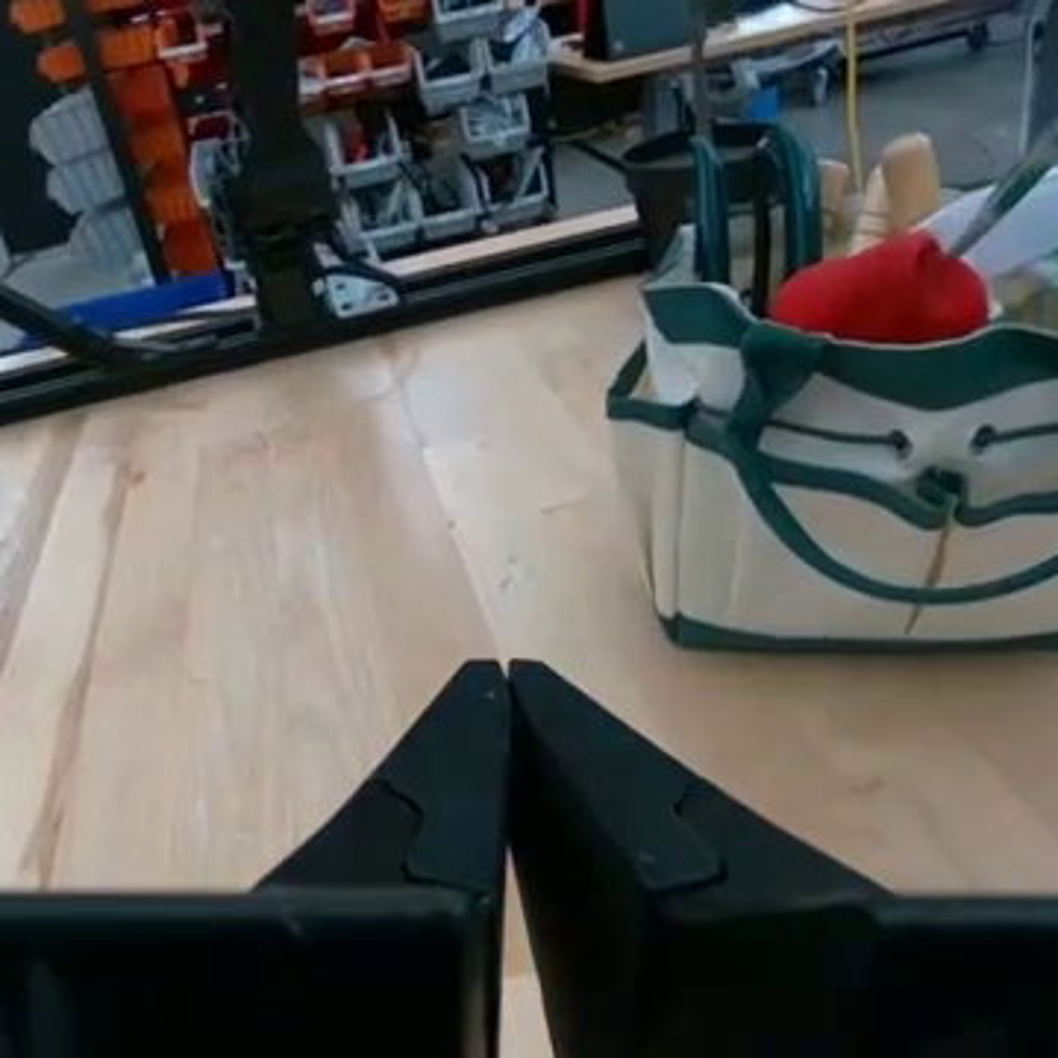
width of the red glove @ 900,295 in scene (cm): 2.9
the red glove @ 900,295 maximum length (cm): 6.2
estimated depth of the red glove @ 900,295 (cm): 28.0
